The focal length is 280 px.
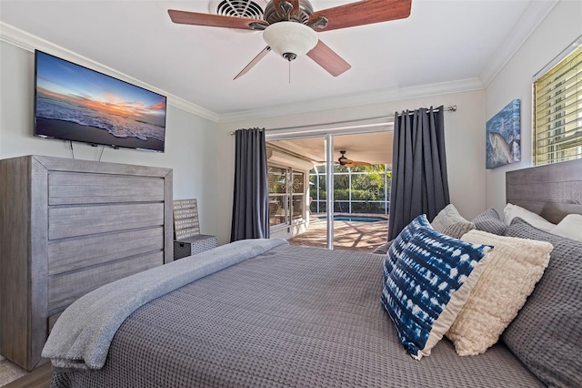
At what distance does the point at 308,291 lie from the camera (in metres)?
1.28

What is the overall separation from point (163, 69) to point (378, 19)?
2.18 metres

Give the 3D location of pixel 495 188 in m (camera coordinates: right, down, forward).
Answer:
(2.03, -0.06, 2.76)

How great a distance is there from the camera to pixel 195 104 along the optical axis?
3.83m

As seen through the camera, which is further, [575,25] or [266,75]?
[266,75]

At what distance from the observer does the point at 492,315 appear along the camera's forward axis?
32.0 inches

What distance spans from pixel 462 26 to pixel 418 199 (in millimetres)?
1704

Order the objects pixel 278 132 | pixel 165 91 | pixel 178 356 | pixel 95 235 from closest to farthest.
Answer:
pixel 178 356, pixel 95 235, pixel 165 91, pixel 278 132

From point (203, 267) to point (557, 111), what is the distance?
7.42ft

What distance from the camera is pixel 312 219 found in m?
4.71

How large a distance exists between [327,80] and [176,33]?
61.9 inches

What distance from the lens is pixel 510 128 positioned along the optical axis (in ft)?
7.32

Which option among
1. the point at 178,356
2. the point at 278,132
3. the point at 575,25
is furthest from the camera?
the point at 278,132

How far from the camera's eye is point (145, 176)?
2.55 meters

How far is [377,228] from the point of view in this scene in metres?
4.11

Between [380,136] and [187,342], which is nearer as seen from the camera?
[187,342]

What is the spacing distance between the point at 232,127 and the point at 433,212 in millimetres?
3045

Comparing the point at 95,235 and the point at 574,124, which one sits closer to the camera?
the point at 574,124

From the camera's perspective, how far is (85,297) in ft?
3.83

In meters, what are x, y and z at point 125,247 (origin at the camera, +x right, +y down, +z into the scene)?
(-1.41, 0.45, 2.36)

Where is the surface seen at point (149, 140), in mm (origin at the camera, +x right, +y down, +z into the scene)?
(-1562, -588, 3070)

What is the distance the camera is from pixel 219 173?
4406mm

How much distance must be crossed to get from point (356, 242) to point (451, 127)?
6.64 ft
